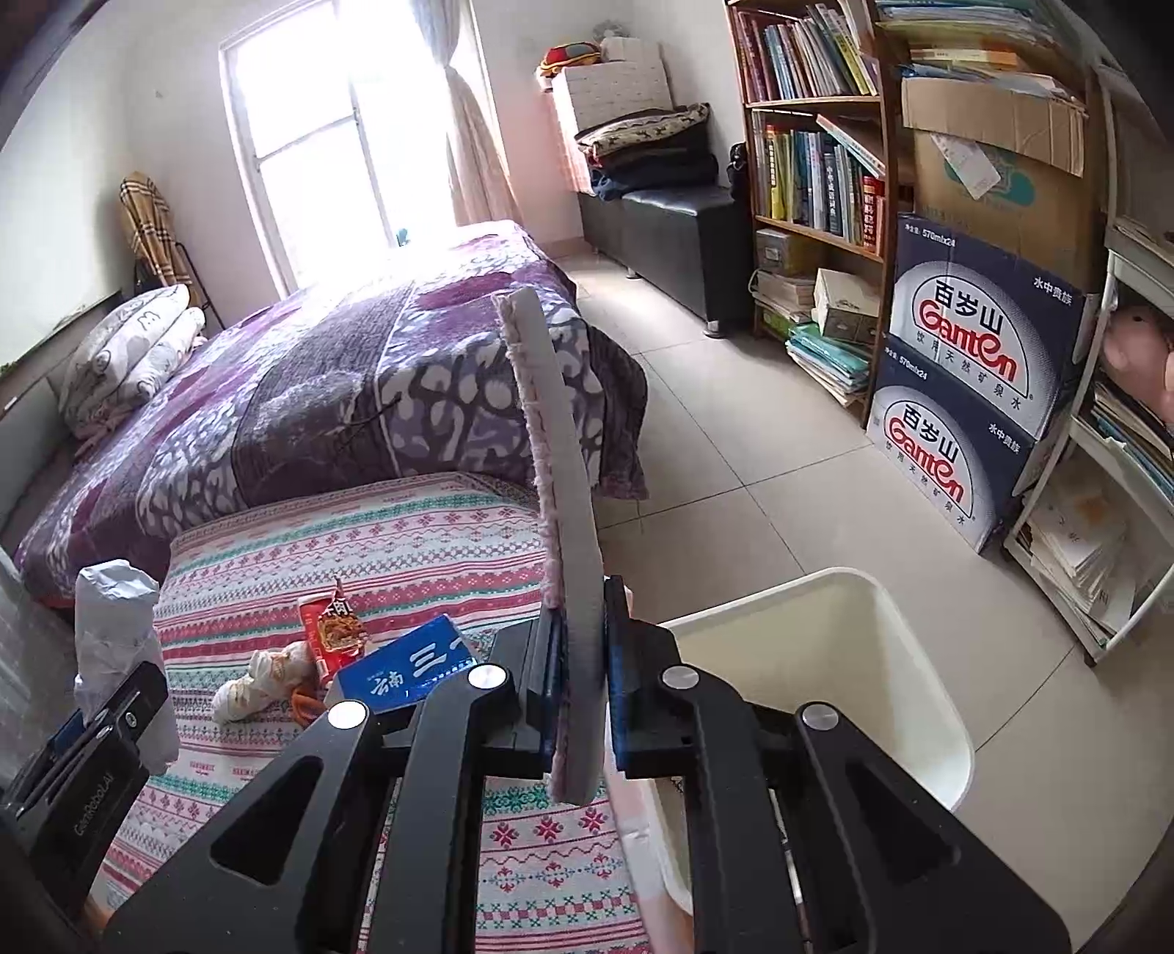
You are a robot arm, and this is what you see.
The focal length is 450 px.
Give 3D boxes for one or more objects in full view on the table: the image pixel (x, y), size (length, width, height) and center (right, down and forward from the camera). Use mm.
red snack bag: [336, 638]; [77, 52, 48]; [-201, 128, 309] mm

